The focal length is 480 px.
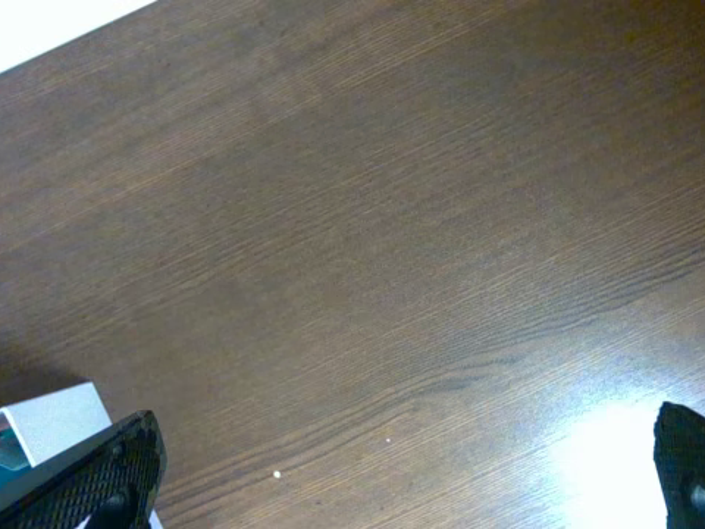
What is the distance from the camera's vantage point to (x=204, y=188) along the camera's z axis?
0.42 m

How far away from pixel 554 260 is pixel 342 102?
0.751 feet

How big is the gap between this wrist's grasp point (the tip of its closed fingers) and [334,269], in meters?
0.32

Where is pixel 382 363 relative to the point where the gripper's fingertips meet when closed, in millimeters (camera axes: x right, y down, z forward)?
(19, 49, 308)

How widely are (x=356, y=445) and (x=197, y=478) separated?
0.14 metres

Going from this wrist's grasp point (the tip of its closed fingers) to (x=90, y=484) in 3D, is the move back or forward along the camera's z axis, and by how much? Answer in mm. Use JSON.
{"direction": "back", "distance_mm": 24}

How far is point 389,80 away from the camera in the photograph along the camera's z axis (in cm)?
41.5

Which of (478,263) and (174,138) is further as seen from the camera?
(174,138)

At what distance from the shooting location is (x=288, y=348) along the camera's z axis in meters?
0.41

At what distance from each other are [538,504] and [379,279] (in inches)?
9.07

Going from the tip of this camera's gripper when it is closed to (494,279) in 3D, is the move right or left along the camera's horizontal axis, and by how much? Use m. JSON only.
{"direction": "right", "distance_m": 0.114}

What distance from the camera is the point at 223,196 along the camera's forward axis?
420 millimetres

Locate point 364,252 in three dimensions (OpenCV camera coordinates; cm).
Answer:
(1.2, -1.1, 40.8)

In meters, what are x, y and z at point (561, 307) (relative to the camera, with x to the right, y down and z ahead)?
(0.179, 0.037, 0.393)

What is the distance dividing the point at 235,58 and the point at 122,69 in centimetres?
10.0

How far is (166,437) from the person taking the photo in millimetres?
92

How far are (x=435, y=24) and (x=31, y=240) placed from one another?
399 mm

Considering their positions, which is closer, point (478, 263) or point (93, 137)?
point (478, 263)

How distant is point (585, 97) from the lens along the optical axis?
1.316 ft

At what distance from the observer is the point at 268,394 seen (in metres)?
0.41

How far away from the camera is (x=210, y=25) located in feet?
1.41

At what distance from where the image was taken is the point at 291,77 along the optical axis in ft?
1.38

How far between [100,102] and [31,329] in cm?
20.5

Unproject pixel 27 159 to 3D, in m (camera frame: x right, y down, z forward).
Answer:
(-0.282, -0.092, 0.435)
